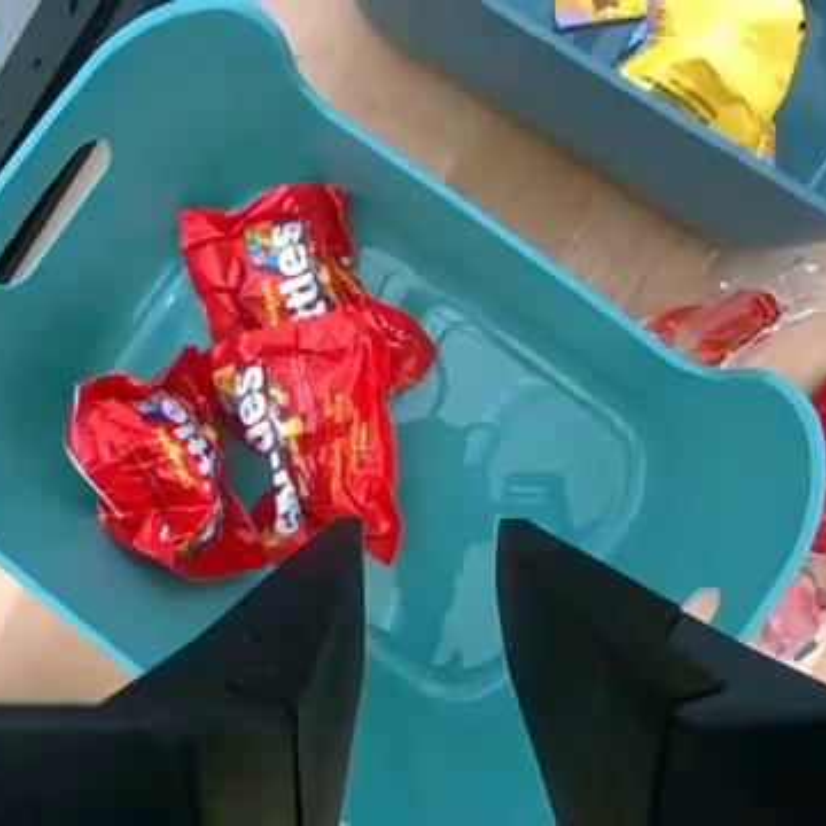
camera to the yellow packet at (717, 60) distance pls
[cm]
21.5 centimetres
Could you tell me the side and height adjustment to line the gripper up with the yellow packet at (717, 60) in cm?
right 8.8 centimetres, up 8.1 centimetres
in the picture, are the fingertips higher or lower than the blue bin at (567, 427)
lower
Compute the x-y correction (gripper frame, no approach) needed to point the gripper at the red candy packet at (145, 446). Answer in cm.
left 7.4 centimetres, down 2.1 centimetres
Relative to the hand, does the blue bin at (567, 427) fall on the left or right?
right
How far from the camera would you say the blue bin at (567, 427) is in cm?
24.4 centimetres
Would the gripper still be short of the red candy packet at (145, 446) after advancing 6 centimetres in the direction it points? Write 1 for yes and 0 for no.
1
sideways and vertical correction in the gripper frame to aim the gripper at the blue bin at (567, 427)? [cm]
right 5.2 centimetres, down 3.0 centimetres
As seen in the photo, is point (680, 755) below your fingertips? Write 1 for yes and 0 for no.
1
